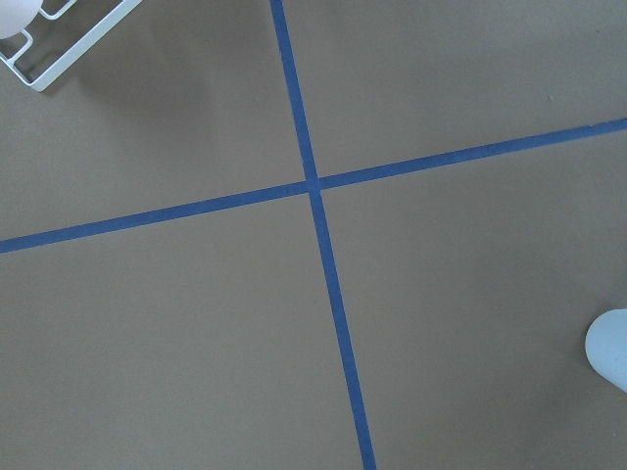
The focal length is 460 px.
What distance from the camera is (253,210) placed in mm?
368

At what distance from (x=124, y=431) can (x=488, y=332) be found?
11.82 inches

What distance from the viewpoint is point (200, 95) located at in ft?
1.218

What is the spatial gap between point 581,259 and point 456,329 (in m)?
0.117

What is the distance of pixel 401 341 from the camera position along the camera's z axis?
36.5cm

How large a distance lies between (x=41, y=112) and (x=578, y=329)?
46.9 cm

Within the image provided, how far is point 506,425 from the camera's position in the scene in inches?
14.31

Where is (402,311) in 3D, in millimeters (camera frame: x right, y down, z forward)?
(71, 60, 366)

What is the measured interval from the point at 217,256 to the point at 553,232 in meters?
0.273

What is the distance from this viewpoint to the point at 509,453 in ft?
1.190

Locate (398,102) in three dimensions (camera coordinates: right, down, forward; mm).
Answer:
(69, -111, 372)

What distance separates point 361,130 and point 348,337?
0.168m

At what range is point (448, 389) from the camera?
1.195 ft

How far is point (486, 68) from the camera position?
37.4 centimetres

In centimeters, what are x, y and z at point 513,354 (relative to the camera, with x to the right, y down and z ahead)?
(16.0, 9.4, 36.6)

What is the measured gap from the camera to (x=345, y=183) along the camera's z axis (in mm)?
370

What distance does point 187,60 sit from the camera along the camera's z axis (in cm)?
37.2
